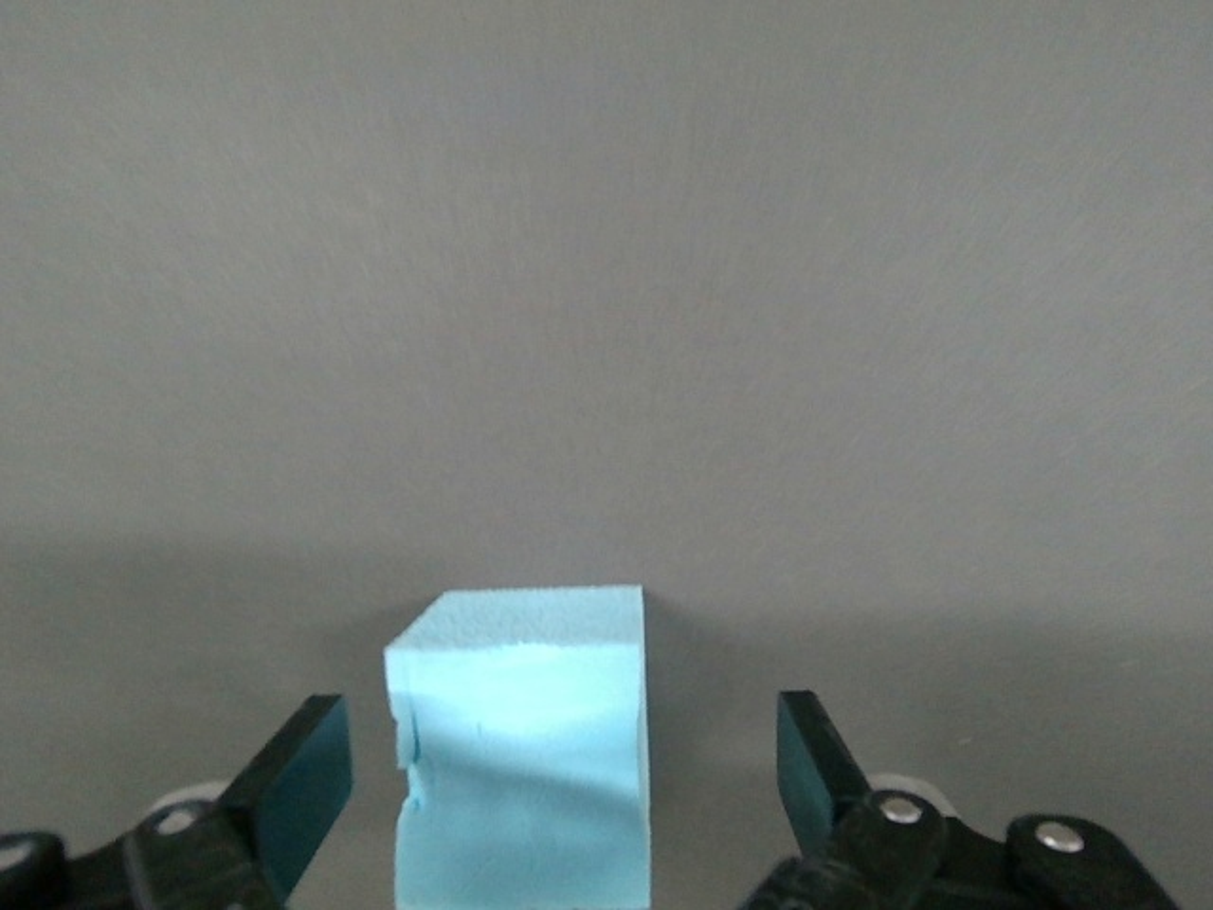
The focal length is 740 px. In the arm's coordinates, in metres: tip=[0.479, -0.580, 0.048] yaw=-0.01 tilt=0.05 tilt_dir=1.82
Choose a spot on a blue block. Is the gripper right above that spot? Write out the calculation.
Blue block: at (522, 740)
Spot straight below the gripper: (566, 740)
Gap right in the picture ≈ -0.009 m
Gap up in the picture ≈ 0.002 m
Picture right, in the arm's axes = (cos(yaw), sin(yaw)) = (cos(-0.01), sin(-0.01)) = (1.000, -0.010)
Picture up, in the arm's axes = (-sin(yaw), cos(yaw)) = (0.010, 1.000)
Move = gap right × picture right + gap up × picture up = -0.009 × (1.000, -0.010) + 0.002 × (0.010, 1.000) = (-0.009, 0.002) m
Target = tip + move = (0.479, -0.580) + (-0.009, 0.002) = (0.470, -0.578) m
Length of the move = √((-0.009)² + 0.002²) = 0.009 m
Lined up (within 0.02 m)? 0.009 < 0.02, so yes
